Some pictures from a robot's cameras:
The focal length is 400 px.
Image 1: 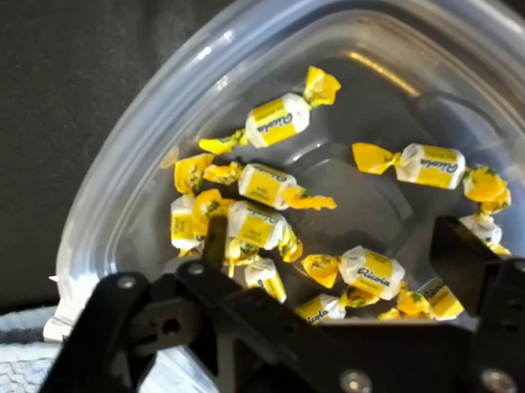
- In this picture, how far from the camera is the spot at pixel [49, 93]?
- 17.4cm
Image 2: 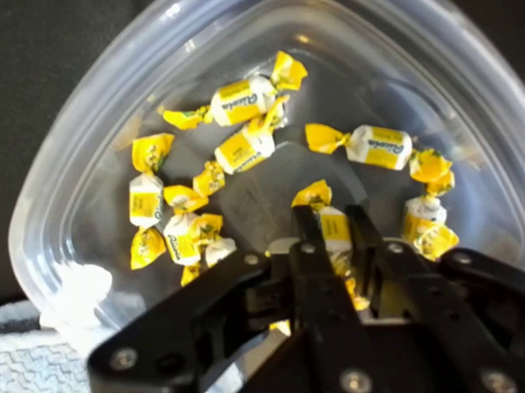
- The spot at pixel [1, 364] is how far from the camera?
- 21.1cm
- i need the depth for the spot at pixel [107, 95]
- 16.0cm
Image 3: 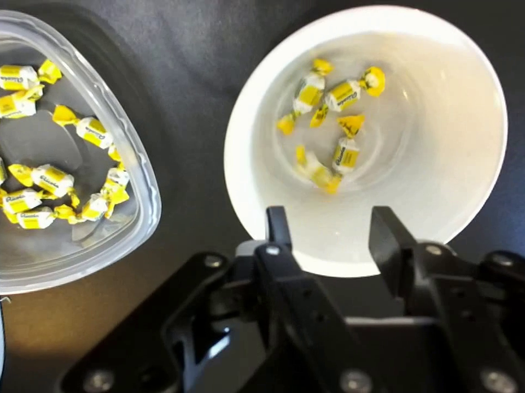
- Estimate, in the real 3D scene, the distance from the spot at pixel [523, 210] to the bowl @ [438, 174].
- 12.7cm
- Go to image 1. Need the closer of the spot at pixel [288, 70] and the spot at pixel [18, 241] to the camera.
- the spot at pixel [288, 70]
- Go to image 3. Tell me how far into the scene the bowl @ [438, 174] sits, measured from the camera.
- 26.8cm
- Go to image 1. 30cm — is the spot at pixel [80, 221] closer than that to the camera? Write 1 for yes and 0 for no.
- 1
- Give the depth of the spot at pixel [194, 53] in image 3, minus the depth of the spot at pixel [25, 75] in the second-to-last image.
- 10.3cm
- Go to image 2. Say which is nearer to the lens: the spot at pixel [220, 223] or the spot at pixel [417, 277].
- the spot at pixel [417, 277]
